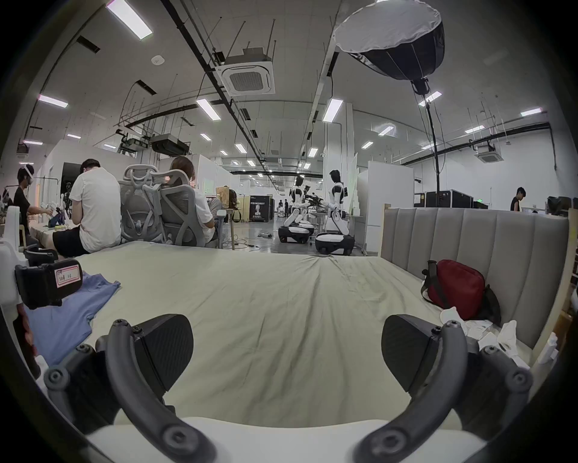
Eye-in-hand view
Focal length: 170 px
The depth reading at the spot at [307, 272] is 0.790 m.
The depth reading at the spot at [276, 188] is 7.239 m.
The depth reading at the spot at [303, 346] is 0.321 m.
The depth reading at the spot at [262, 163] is 7.616 m.
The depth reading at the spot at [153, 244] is 1.038 m.
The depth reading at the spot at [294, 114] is 5.852 m.
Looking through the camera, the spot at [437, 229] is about 0.576 m away.
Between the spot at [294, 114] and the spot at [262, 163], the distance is 2.734 m.
